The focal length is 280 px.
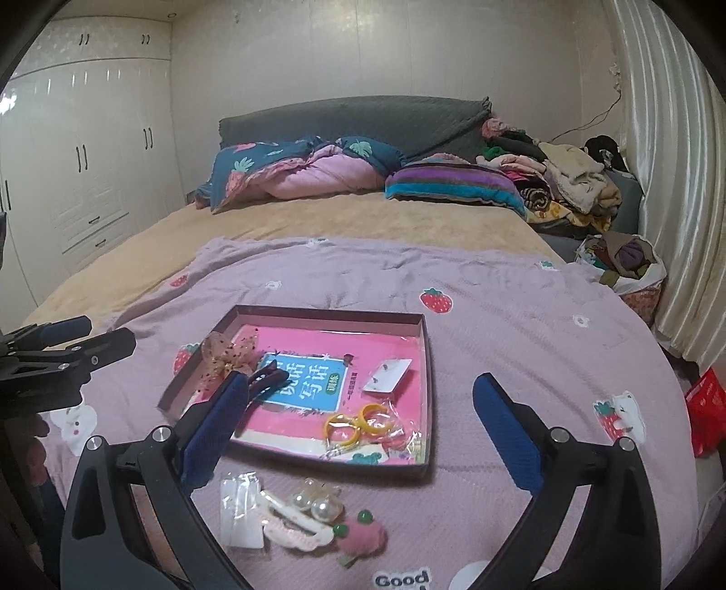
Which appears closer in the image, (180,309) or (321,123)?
(180,309)

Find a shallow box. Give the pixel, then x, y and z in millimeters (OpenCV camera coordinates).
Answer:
[427,363], at (78, 76, 313)

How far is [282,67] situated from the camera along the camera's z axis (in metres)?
1.65

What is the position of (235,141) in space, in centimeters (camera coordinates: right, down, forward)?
(-103.4, -129.8, 187.2)

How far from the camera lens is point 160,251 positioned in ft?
2.73

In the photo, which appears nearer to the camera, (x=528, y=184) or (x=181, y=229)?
(x=181, y=229)

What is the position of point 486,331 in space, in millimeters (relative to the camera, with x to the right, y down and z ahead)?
(189, 50, 386)

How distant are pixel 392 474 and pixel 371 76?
2348mm

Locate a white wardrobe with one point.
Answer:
(91,150)

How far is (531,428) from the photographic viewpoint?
68 millimetres

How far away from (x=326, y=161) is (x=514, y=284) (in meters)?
1.08

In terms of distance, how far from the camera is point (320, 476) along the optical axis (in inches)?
8.90

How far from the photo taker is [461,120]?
1591 mm

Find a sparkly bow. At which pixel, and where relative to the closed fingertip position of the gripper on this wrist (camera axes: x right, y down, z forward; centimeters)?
(227, 354), offset (-18.2, 3.9, 21.3)

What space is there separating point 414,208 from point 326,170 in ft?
1.63

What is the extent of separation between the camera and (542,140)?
1.54 m

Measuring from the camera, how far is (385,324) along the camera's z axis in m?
0.40

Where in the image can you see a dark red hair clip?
[268, 379]

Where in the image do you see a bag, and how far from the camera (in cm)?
[363, 425], 26.1 cm

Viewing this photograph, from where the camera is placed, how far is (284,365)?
357mm

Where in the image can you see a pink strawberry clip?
(363, 540)

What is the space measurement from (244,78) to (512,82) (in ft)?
7.25
